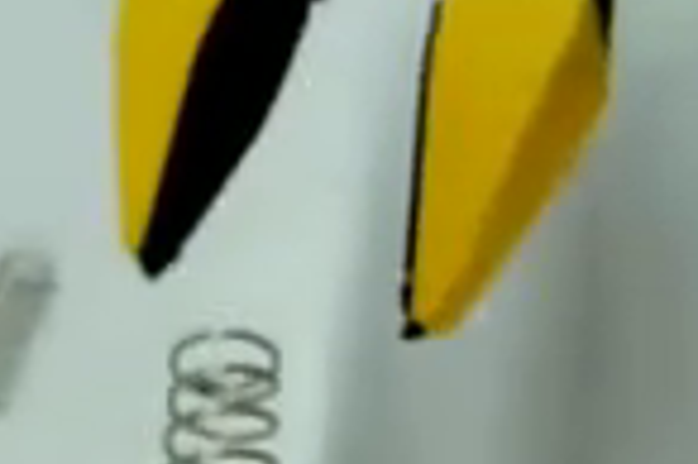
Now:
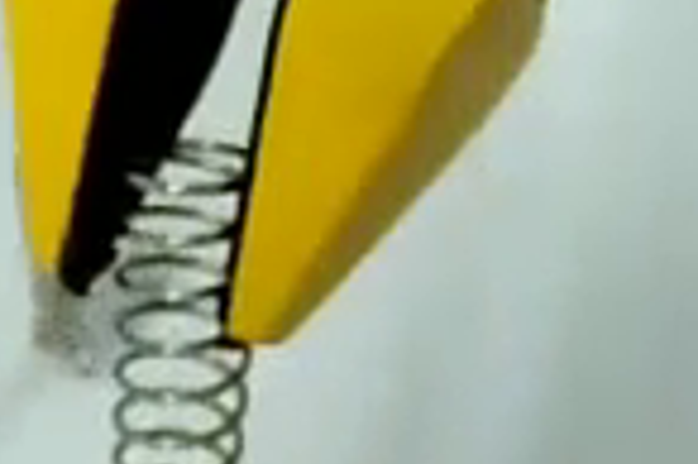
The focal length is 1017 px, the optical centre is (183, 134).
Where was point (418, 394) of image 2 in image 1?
[330, 346]
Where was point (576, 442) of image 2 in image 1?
[502, 365]
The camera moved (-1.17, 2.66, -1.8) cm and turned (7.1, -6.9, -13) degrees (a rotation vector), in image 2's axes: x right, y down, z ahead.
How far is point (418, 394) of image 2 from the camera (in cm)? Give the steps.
Match in image 1: (330, 346)
Lens distortion: too large to triangulate
Estimated depth: about 25.9 cm
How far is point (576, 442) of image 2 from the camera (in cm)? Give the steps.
Match in image 1: (502, 365)
Lens distortion: too large to triangulate
Estimated depth: about 23.7 cm
